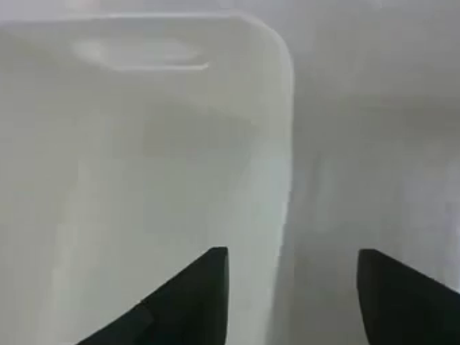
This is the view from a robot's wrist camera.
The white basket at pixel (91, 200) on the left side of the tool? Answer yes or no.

Yes

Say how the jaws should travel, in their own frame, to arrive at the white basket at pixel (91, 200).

0.097 meters to the left / 0.029 meters down / 0.118 meters forward

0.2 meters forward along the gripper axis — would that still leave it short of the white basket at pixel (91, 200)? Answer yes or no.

No

